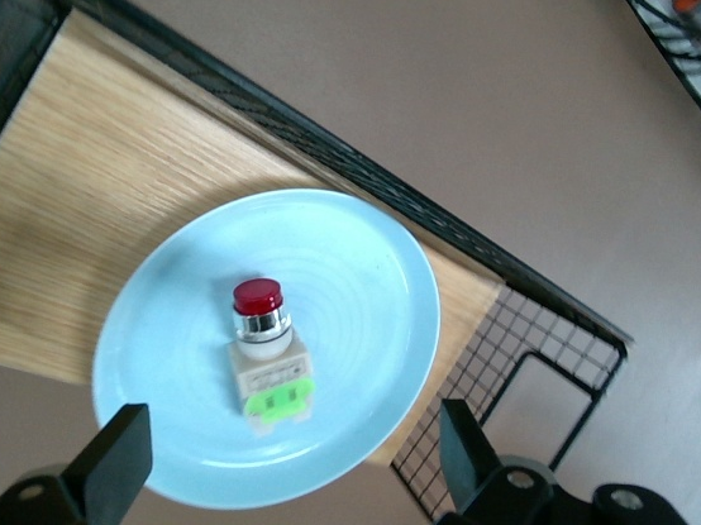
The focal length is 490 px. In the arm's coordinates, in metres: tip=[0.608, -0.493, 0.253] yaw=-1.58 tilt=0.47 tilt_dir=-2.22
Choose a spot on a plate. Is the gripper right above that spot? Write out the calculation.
Plate: at (351, 285)
Spot straight below the gripper: (246, 309)
Offset right in the picture ≈ 0.065 m
Offset up in the picture ≈ -0.012 m, after correcting for the viewing angle (in raw pixels, the point is above the landing spot)
Picture right, in the arm's axes = (cos(yaw), sin(yaw)) = (cos(-1.58), sin(-1.58)) = (-0.009, -1.000)
Picture up, in the arm's axes = (-sin(yaw), cos(yaw)) = (1.000, -0.009)
Move = offset right × picture right + offset up × picture up = 0.065 × (-0.009, -1.000) + (-0.012) × (1.000, -0.009) = (-0.013, -0.065) m
Goal = tip + move = (0.608, -0.493) + (-0.013, -0.065) = (0.595, -0.558) m
Distance to move = √((-0.013)² + (-0.065)²) = 0.066 m
Lined up (within 0.02 m)? 0.066 ≥ 0.02, so no
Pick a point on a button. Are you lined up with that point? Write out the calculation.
Button: at (266, 354)
Spot straight below the gripper: (246, 309)
Offset right in the picture ≈ 0.007 m
Offset up in the picture ≈ -0.025 m
Picture right, in the arm's axes = (cos(yaw), sin(yaw)) = (cos(-1.58), sin(-1.58)) = (-0.009, -1.000)
Picture up, in the arm's axes = (-sin(yaw), cos(yaw)) = (1.000, -0.009)
Move = offset right × picture right + offset up × picture up = 0.007 × (-0.009, -1.000) + (-0.025) × (1.000, -0.009) = (-0.025, -0.007) m
Goal = tip + move = (0.608, -0.493) + (-0.025, -0.007) = (0.583, -0.500) m
Distance to move = √((-0.025)² + (-0.007)²) = 0.026 m
Lined up (within 0.02 m)? 0.026 ≥ 0.02, so no
